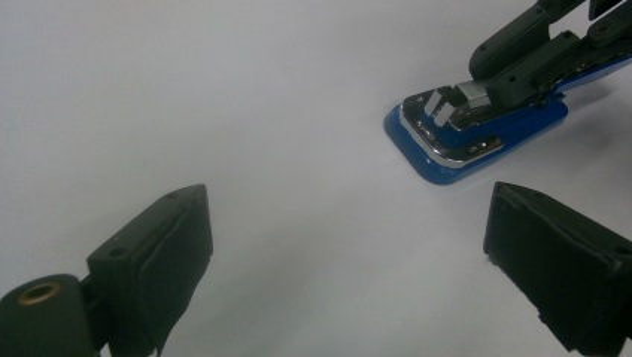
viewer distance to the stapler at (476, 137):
18 cm
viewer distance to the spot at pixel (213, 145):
18 cm
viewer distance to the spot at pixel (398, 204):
17 cm
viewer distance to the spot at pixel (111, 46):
21 cm
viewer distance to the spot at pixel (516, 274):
8 cm
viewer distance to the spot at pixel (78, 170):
16 cm
